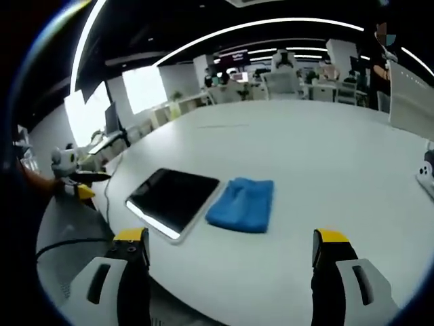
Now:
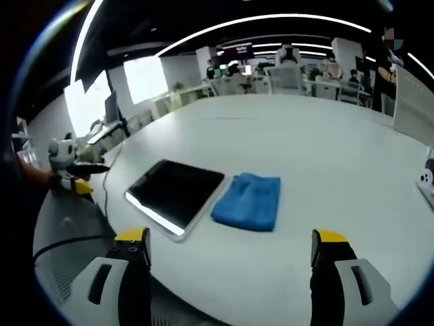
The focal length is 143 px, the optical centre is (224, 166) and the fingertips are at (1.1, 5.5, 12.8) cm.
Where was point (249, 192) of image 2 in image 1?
[243, 196]
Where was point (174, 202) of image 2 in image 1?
[172, 208]
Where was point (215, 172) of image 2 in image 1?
[210, 179]
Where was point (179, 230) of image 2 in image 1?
[176, 234]
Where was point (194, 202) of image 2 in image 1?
[191, 207]
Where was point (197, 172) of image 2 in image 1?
[194, 179]
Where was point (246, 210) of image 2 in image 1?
[239, 213]
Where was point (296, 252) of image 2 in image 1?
[290, 253]
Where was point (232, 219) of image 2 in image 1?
[226, 222]
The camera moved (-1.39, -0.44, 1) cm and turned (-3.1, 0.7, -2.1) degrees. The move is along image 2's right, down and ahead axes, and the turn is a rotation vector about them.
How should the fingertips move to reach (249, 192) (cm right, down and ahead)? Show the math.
In image 1: (243, 196)
Lens distortion: small
Without the rotation = (243, 196) rotated by (3.1, -0.7, 2.1) degrees = (240, 189)
Disparity in x = 240 - 249 = -9 px, too small to triangulate
Depth by eye ≈ 22.9 cm
Right of the camera ≈ 4.2 cm
Down from the camera ≈ 4.2 cm
Offset = (right, down, depth) - fingertips = (4.2, 4.2, 22.9) - (1.1, 5.5, 12.8) = (3.1, -1.3, 10.1) cm
Is that point where the fingertips would close? no
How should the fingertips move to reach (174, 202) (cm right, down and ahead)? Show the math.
In image 1: (172, 208)
Lens distortion: small
Without the rotation = (172, 208) rotated by (3.1, -0.7, 2.1) degrees = (169, 198)
Disparity in x = 169 - 174 = -5 px, too small to triangulate
Depth by eye ≈ 25.1 cm
Right of the camera ≈ -9.3 cm
Down from the camera ≈ 6.8 cm
Offset = (right, down, depth) - fingertips = (-9.3, 6.8, 25.1) - (1.1, 5.5, 12.8) = (-10.4, 1.3, 12.3) cm
Is that point where the fingertips would close? no
